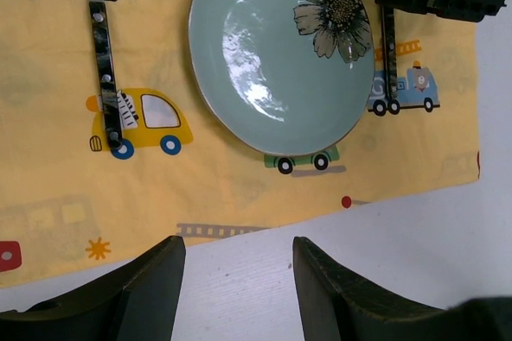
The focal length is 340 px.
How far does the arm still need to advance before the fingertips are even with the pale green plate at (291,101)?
approx. 212 mm
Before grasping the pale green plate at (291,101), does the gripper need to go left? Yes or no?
no
